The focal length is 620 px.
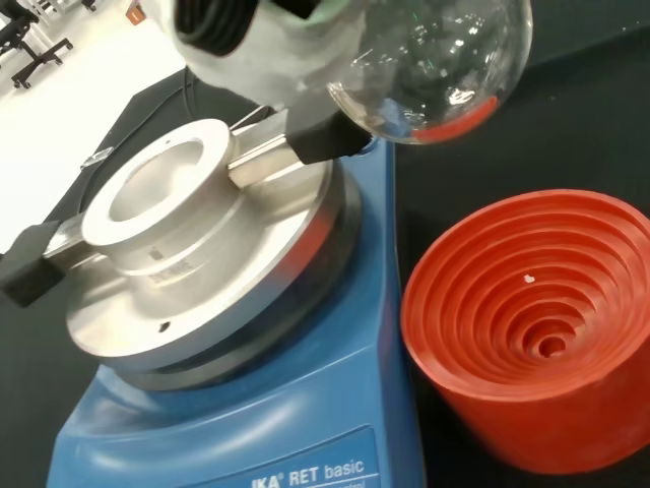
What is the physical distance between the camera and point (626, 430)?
7.82 inches

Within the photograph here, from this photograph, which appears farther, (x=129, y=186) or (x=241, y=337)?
(x=129, y=186)

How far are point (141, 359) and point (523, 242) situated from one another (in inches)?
5.99

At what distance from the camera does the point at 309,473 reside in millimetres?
203

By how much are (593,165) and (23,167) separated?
13.860 ft

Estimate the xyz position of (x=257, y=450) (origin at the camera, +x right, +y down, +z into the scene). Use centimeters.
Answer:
(-2.5, 7.2, 21.7)

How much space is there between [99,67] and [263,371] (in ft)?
16.694

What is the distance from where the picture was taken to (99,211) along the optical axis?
27.4cm

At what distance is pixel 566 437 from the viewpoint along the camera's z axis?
0.647ft

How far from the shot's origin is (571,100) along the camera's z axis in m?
0.360

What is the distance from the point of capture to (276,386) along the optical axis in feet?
0.760

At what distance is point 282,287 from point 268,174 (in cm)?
4.9

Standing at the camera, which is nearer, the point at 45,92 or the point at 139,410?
the point at 139,410

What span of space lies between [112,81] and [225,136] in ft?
14.570

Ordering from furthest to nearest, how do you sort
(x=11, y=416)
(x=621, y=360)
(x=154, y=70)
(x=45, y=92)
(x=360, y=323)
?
1. (x=45, y=92)
2. (x=154, y=70)
3. (x=11, y=416)
4. (x=360, y=323)
5. (x=621, y=360)

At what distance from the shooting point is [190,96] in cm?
71.7

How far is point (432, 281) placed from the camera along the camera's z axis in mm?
237

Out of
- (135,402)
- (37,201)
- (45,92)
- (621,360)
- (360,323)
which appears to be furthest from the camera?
(45,92)

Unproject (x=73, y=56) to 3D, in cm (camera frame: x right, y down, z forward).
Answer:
(-225.6, -167.6, 556.1)

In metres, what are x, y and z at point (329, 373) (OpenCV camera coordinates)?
(0.001, 0.046, 0.224)

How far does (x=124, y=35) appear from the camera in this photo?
5.139 m

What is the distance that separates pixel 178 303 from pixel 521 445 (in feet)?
0.445

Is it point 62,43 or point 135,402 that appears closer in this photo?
point 135,402
